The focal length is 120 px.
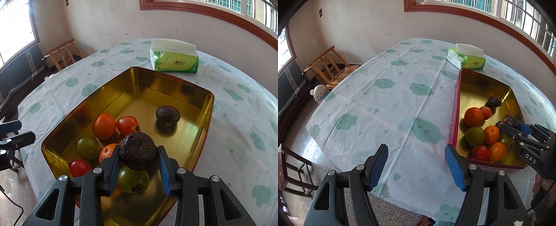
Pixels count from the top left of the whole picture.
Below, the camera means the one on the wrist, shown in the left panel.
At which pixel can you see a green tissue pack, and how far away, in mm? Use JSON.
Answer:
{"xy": [174, 59], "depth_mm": 277}

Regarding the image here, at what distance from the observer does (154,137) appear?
17.7 cm

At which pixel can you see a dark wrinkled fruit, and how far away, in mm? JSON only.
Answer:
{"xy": [167, 114], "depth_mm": 174}

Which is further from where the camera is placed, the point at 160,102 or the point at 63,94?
the point at 63,94

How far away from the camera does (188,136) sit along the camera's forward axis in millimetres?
173

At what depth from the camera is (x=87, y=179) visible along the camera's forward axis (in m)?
0.064

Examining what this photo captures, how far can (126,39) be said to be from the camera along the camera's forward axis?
39.74 inches

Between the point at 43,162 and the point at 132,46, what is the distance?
563 millimetres

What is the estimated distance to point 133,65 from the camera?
13.73 inches

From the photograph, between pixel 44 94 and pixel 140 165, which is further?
pixel 44 94

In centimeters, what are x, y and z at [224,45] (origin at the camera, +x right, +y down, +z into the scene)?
(51.3, -41.4, 46.8)

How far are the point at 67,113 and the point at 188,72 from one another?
0.337m

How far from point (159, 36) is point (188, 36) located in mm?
243

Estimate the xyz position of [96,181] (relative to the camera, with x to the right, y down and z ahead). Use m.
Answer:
(-0.029, 0.046, 0.066)

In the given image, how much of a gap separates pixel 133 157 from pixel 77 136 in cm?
13.3

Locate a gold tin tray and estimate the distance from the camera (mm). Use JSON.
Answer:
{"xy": [176, 88], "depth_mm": 213}

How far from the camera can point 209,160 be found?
0.142 meters

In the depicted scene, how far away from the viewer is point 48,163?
0.101 metres

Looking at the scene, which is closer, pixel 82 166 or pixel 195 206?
pixel 195 206

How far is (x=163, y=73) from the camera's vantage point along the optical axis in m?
0.210
